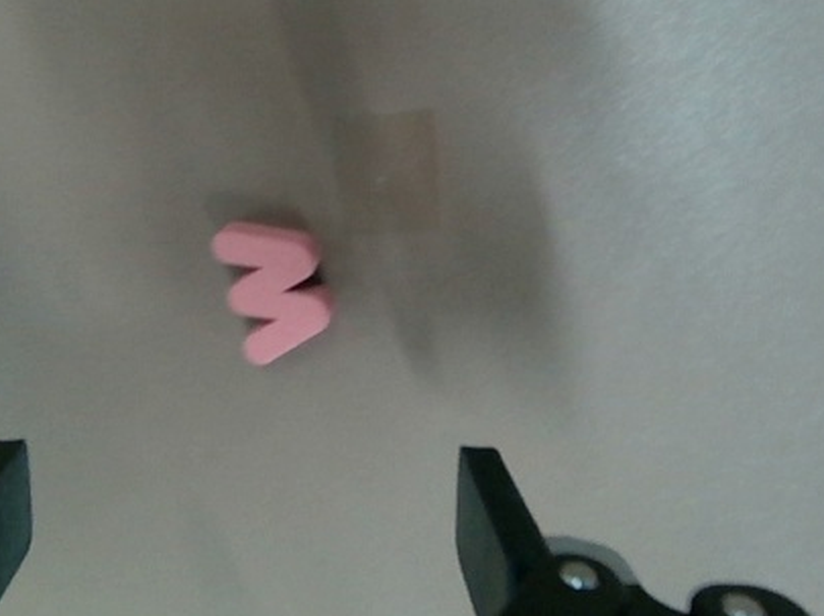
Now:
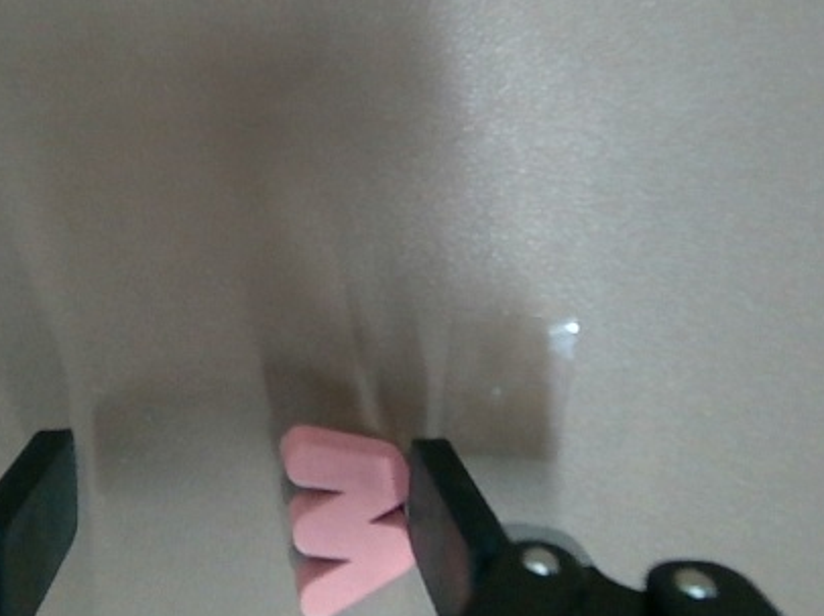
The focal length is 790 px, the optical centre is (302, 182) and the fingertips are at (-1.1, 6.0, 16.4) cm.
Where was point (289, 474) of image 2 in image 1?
[218, 257]
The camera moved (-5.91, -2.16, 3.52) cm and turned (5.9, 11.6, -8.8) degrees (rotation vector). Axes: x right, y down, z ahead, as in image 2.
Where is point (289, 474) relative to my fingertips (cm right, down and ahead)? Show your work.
Match in image 1: (218, 257)
Lens distortion: small
Corrected for the turn = (218, 257) rotated by (-5.9, -11.6, 8.8) degrees = (30, 318)
Parallax in x = 30 − 289 = -259 px
Pixels from centre = 30 − 302 = -272 px
Depth = (focal length × move right − pixels from centre × move ahead) ÷ parallax = (790 × (-5.91) − (-272) × 3.52) ÷ (-259) = (-4668.9 − (-957.44)) ÷ (-259) = -3711.46 ÷ (-259) = 14.3 cm
Right of the camera = (x − centre x) × depth ÷ focal length = (289 − 302) × 14.3 ÷ 790 = -0.2 cm
Down from the camera = (y − centre y) × depth ÷ focal length = (474 − 182) × 14.3 ÷ 790 = 5.3 cm
From the fingertips = (right, down, depth) − fingertips = (-0.2, 5.3, 14.3) − (-1.1, 6.0, 16.4) = (0.9, -0.7, -2.1) cm
Between the fingers? yes
